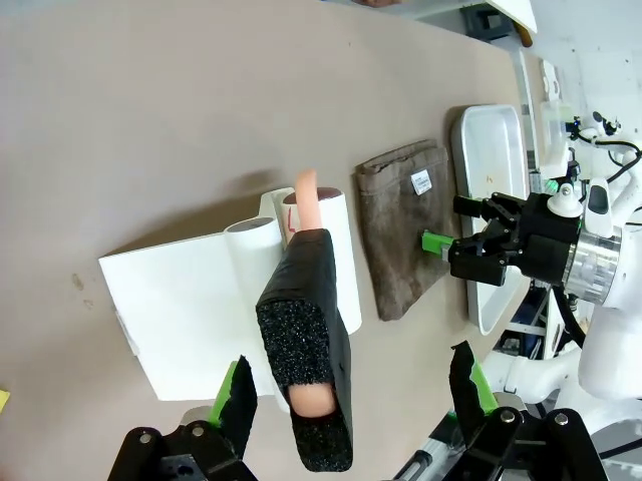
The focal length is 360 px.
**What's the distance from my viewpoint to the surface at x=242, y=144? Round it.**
The depth is 25 centimetres.

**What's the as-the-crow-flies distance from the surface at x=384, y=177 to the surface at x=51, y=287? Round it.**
Somewhere around 29 centimetres.

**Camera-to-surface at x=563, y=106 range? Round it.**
Maybe 149 centimetres.

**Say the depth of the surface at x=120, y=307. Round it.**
About 19 centimetres.

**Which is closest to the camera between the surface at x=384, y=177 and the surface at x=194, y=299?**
The surface at x=194, y=299, I think.

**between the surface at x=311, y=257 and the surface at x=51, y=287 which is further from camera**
The surface at x=51, y=287 lies farther out.

